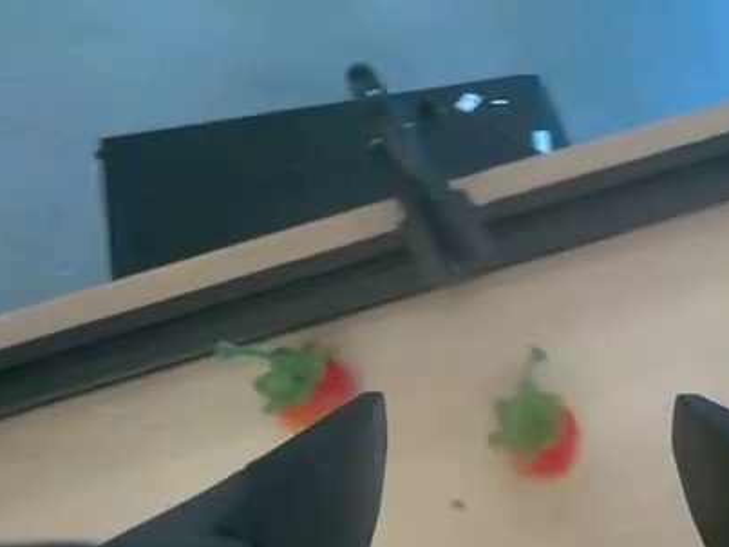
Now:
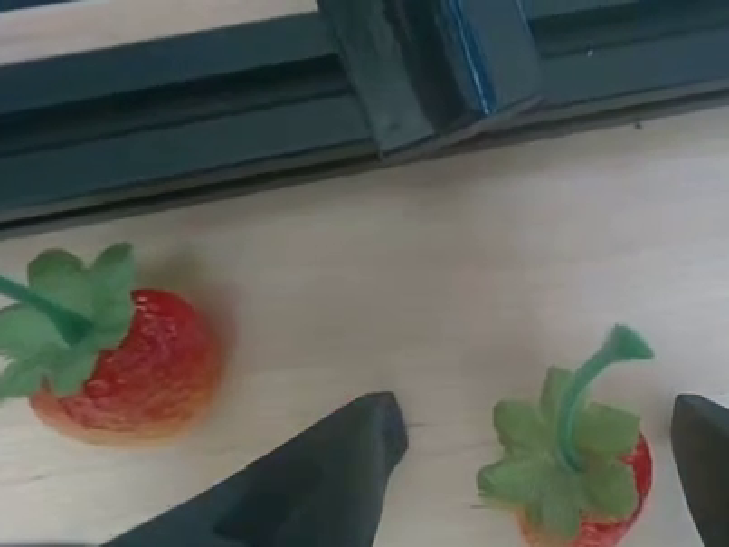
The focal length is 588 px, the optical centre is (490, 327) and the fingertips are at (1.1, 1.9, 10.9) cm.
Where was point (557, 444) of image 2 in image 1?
[525, 417]
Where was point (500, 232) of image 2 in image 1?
[494, 316]
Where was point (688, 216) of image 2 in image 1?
[588, 298]
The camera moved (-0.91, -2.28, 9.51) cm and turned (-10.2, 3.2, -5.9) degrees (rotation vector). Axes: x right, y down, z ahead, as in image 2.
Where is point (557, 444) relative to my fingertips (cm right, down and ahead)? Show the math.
Match in image 1: (525, 417)
Lens distortion: small
Without the rotation = (525, 417) rotated by (10.2, -3.2, 5.9) degrees = (488, 313)
Disparity in y = 313 − 444 = -131 px
Pixels from centre = 313 − 327 = -14 px
Depth = (focal length × move down − pixels from centre × move ahead) ÷ disparity = (588 × (-2.28) − (-14) × 9.51) ÷ (-131) = (-1340.64 − (-133.14)) ÷ (-131) = -1207.5 ÷ (-131) = 9.2 cm
Right of the camera = (x − centre x) × depth ÷ focal length = (557 − 490) × 9.2 ÷ 588 = 1.0 cm
Down from the camera = (y − centre y) × depth ÷ focal length = (444 − 327) × 9.2 ÷ 588 = 1.8 cm
From the fingertips = (right, down, depth) − fingertips = (1.0, 1.8, 9.2) − (1.1, 1.9, 10.9) = (-0.1, -0.1, -1.7) cm
If I closed now, would that point be between the fingertips? yes
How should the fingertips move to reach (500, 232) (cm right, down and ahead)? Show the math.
Match in image 1: (494, 316)
Lens distortion: small
Without the rotation = (494, 316) rotated by (10.2, -3.2, 5.9) degrees = (467, 209)
Disparity in x = 467 − 500 = -33 px
Pixels from centre = 467 − 490 = -23 px
Depth = (focal length × move right − pixels from centre × move ahead) ÷ disparity = (588 × (-0.91) − (-23) × 9.51) ÷ (-33) = (-535.08 − (-218.73)) ÷ (-33) = -316.35 ÷ (-33) = 9.6 cm
Right of the camera = (x − centre x) × depth ÷ focal length = (500 − 490) × 9.6 ÷ 588 = 0.2 cm
Down from the camera = (y − centre y) × depth ÷ focal length = (232 − 327) × 9.6 ÷ 588 = -1.6 cm
From the fingertips = (right, down, depth) − fingertips = (0.2, -1.6, 9.6) − (1.1, 1.9, 10.9) = (-0.9, -3.5, -1.3) cm
If I closed now, would that point be between the fingertips? no
